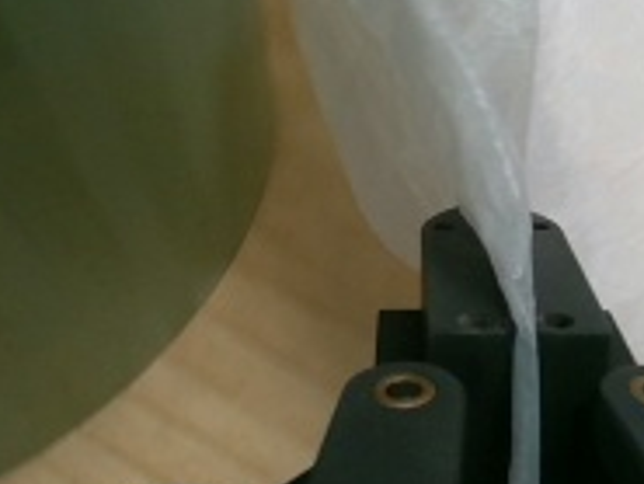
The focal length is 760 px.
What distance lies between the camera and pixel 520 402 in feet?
0.249

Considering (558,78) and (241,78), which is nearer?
(241,78)

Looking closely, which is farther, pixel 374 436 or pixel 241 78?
pixel 241 78

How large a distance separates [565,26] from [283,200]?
81 millimetres

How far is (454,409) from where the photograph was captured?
0.224 feet

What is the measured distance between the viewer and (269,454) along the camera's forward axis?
0.423ft

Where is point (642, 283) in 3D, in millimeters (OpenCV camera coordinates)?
(60, 8, 135)

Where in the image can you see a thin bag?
(503, 175)

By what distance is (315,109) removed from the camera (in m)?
0.172

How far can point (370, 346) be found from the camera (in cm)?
13.7

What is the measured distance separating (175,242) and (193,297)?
1.5cm

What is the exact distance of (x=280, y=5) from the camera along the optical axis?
192mm

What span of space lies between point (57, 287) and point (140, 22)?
40 mm

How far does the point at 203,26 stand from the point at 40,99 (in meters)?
0.033

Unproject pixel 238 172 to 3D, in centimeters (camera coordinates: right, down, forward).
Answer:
(-1.5, -1.3, 14.5)

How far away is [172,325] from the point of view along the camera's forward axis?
141 mm

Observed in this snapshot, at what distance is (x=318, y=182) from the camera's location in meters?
0.160

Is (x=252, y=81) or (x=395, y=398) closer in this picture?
(x=395, y=398)
